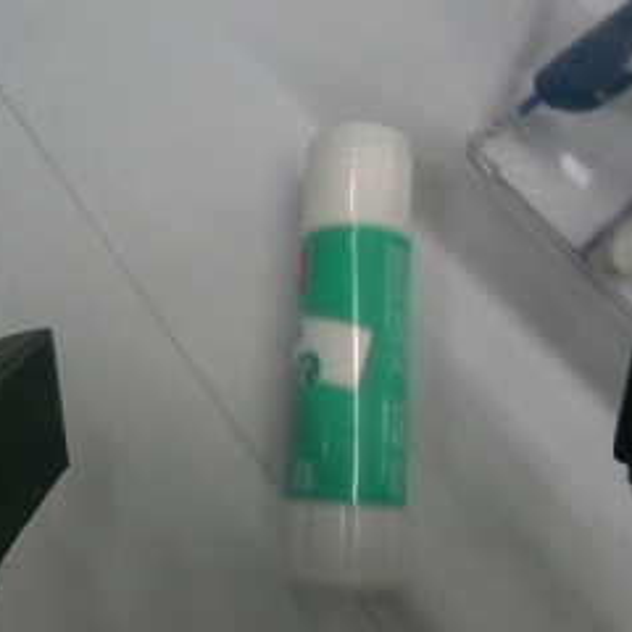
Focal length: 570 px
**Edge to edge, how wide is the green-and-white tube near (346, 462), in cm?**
2.2cm

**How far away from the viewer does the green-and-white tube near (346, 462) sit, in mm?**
108mm

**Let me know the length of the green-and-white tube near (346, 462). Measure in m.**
0.096m

